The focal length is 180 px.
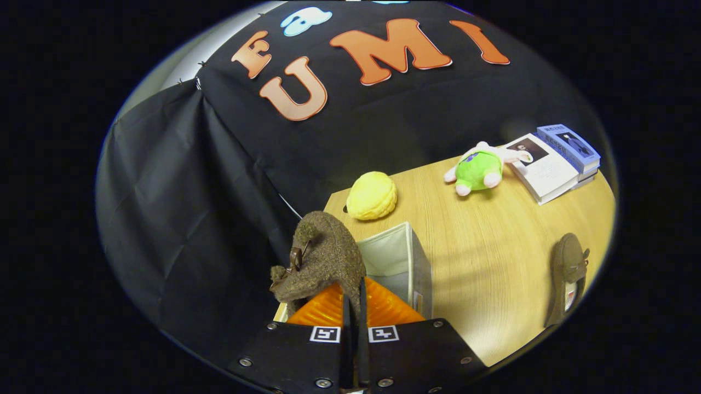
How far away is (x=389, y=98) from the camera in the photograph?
0.545 metres

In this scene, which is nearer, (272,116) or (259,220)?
(272,116)

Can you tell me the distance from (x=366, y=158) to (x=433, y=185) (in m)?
0.343

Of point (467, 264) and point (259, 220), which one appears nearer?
point (467, 264)

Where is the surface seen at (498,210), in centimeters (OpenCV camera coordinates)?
(34.1, 1.7, 33.0)

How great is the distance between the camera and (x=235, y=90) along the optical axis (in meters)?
0.582

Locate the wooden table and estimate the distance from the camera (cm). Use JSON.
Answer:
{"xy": [493, 257], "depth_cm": 26.2}

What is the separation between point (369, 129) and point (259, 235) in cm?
77.5

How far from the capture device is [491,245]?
0.284m

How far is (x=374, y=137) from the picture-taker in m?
0.677

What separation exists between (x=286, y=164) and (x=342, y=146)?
1.090ft

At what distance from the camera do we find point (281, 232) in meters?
0.902

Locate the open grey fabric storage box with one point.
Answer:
(405, 262)

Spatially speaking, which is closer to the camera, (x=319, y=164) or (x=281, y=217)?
(x=319, y=164)

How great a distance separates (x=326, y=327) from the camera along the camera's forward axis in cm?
6.6

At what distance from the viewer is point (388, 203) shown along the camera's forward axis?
0.496 metres

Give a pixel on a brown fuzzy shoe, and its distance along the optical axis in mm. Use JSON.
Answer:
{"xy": [323, 257], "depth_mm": 139}

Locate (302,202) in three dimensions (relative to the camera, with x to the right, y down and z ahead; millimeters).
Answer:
(-316, -10, 1035)

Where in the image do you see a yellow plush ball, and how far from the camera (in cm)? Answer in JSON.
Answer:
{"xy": [372, 195], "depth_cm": 49.2}

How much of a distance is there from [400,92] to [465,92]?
25.1 centimetres

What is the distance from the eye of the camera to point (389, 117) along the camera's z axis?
0.602m
